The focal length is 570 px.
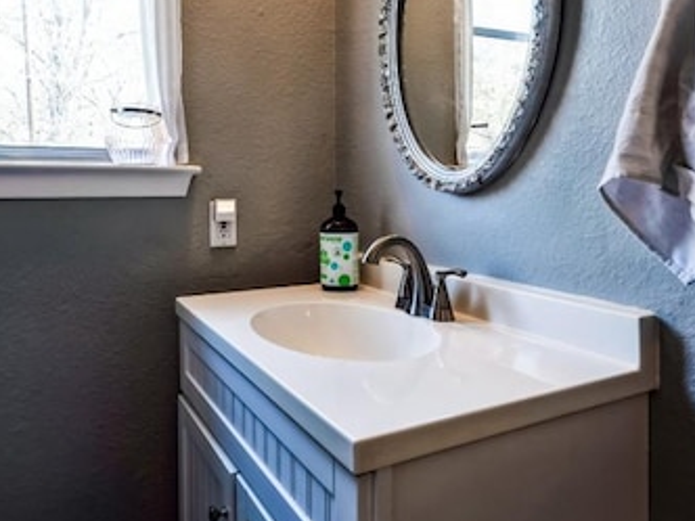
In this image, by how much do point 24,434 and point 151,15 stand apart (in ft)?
3.08

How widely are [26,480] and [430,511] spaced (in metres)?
0.98

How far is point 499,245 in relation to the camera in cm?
105

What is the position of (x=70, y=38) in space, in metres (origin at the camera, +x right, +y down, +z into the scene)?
(-0.61, -0.49, 1.18)

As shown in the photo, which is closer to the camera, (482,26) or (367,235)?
(482,26)

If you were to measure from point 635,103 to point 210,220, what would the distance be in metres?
0.95

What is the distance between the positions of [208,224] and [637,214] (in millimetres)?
933

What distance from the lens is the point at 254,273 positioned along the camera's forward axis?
143 centimetres

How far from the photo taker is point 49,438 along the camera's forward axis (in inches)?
49.0

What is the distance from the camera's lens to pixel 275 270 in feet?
4.77

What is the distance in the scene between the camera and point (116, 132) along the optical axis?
1223mm

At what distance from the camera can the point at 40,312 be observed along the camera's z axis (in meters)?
1.20

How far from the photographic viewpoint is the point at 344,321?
1225 mm

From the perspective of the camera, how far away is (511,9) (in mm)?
973

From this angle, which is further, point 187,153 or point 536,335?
point 187,153

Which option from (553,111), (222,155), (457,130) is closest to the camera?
(553,111)

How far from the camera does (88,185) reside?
1175 millimetres

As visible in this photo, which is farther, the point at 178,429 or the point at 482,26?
the point at 178,429

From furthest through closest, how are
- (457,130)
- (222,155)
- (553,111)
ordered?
1. (222,155)
2. (457,130)
3. (553,111)

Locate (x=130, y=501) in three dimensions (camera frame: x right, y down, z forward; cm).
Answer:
(-50, 54, 136)

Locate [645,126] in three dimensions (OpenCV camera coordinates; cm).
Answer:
(33, -15, 66)

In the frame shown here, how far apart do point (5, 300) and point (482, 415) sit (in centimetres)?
99

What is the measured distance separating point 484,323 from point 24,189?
3.09 ft
